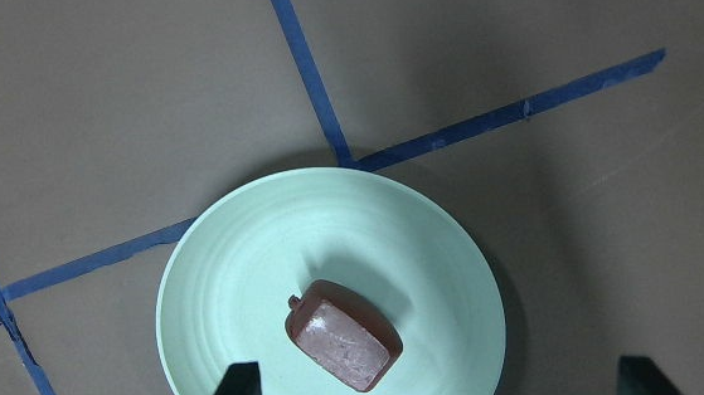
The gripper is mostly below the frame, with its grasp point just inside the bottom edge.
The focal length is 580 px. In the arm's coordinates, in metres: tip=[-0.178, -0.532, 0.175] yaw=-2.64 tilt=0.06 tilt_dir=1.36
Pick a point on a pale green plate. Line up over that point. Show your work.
Pale green plate: at (352, 228)
Going straight down, the gripper lands at: (426, 223)
Error right in the picture ≈ -0.043 m
Error up in the picture ≈ -0.006 m
Picture right, in the arm's axes = (cos(yaw), sin(yaw)) = (cos(-2.64), sin(-2.64)) = (-0.877, -0.481)
Picture up, in the arm's axes = (-sin(yaw), cos(yaw)) = (0.481, -0.877)
Move = error right × picture right + error up × picture up = -0.043 × (-0.877, -0.481) + (-0.006) × (0.481, -0.877) = (0.035, 0.026) m
Goal = tip + move = (-0.178, -0.532) + (0.035, 0.026) = (-0.143, -0.506) m
Length of the move = √(0.035² + 0.026²) = 0.044 m
Lined up before moving (within 0.02 m)? 0.044 ≥ 0.02, so no
